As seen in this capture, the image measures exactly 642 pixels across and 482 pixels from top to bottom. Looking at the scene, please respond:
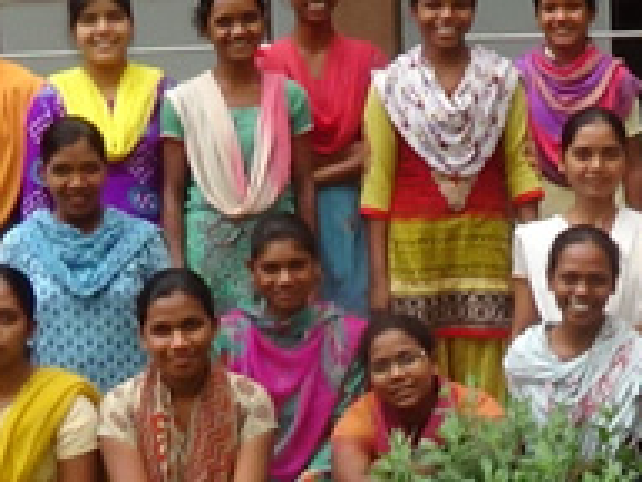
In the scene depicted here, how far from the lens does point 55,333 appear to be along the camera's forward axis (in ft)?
15.9

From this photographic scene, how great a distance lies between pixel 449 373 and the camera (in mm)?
5114

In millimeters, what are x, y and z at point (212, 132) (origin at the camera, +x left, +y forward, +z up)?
(283, 4999, 286)

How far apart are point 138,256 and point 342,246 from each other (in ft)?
2.18

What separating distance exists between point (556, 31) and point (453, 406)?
45.7 inches

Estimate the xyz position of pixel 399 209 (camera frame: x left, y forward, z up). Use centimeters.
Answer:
(-21, 509, 9)

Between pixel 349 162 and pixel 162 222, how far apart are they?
1.75ft

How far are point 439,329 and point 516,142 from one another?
55 centimetres

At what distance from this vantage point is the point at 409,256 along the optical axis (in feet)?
16.6

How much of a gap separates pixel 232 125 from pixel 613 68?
1042 millimetres

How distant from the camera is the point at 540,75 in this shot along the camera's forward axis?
5.12m

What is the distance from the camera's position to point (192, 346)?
4363 millimetres

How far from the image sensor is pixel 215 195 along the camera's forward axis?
196 inches

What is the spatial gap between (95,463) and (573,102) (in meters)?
1.63

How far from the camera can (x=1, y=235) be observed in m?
5.21

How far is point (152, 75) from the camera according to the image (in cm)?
518

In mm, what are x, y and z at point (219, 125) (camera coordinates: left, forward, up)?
(265, 4997, 304)

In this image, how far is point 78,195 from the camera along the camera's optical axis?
4.74 meters
